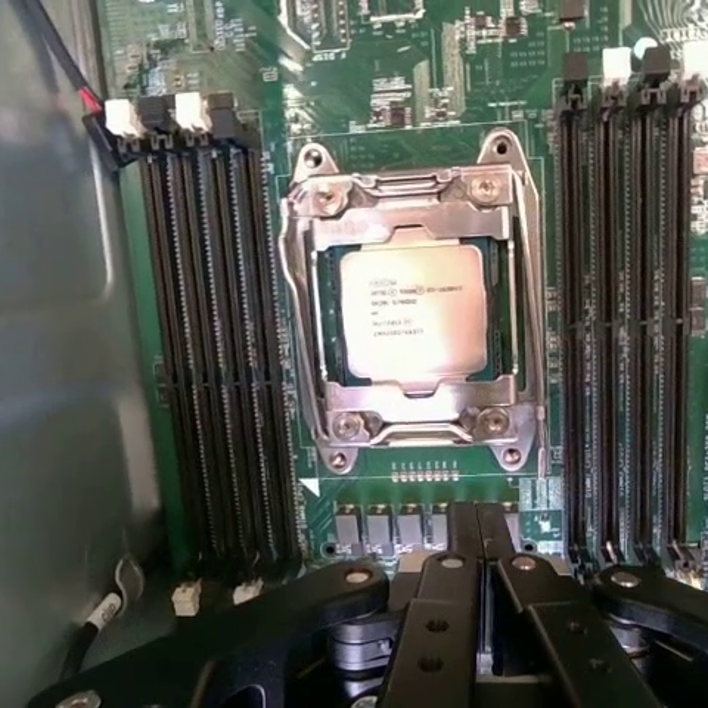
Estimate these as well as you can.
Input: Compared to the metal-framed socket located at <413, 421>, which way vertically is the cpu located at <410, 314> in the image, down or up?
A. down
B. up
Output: B
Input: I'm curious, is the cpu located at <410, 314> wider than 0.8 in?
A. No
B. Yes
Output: B
